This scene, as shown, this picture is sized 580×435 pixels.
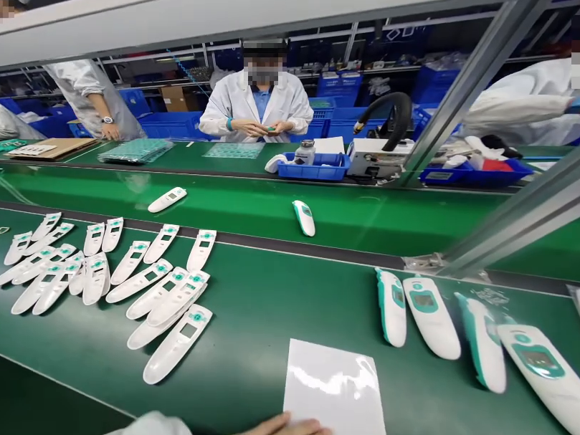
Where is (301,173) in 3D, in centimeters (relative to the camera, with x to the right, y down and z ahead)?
(2.9, -18.0, 71.6)

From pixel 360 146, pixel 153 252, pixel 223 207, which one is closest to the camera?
pixel 153 252

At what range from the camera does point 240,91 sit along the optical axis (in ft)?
3.17

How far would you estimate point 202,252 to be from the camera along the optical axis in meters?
0.47

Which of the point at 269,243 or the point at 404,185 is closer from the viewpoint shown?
the point at 269,243

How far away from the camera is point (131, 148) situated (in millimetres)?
841

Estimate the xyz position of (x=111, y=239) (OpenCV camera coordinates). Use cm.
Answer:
(-44.3, 7.7, 47.5)

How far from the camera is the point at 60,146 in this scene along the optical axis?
927 mm

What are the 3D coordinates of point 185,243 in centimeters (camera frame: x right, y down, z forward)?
(-24.4, 8.2, 49.0)

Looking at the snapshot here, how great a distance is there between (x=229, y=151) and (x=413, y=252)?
35.53 inches

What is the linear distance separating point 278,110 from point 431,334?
1.15m

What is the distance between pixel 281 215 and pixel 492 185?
1.918ft

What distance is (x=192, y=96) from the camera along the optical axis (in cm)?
278.7

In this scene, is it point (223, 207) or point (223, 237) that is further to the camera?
point (223, 207)

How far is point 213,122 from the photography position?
964 mm

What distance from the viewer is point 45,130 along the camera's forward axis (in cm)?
237.7

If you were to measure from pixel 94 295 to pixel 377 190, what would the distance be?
32.63 inches

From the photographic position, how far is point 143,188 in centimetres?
160.0

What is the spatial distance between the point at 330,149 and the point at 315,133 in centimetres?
111.6

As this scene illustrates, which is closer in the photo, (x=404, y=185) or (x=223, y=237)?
(x=223, y=237)

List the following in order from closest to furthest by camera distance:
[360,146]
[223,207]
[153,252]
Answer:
[153,252]
[360,146]
[223,207]

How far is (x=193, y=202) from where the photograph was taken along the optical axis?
2.978 ft

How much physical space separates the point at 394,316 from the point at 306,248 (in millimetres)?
189
